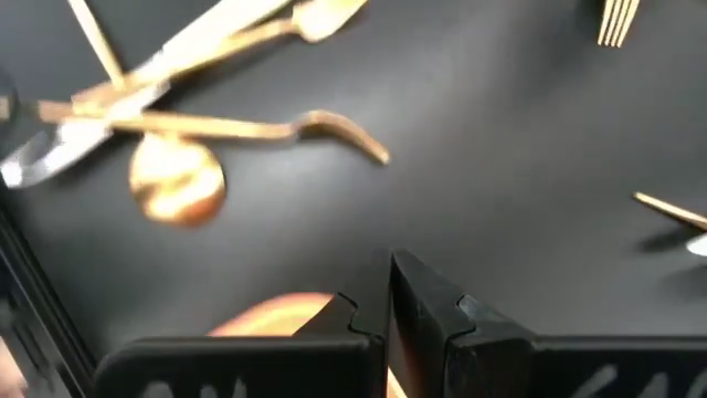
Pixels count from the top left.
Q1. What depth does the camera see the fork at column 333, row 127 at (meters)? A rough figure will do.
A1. approx. 0.23 meters

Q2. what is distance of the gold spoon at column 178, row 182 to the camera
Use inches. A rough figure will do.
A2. approx. 8 inches

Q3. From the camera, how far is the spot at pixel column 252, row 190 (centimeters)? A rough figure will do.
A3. approx. 22 centimeters

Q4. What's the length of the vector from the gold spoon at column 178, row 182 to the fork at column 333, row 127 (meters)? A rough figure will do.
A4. approx. 0.10 meters

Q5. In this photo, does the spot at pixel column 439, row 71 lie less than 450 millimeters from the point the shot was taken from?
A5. yes

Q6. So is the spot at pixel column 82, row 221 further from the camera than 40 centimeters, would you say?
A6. no

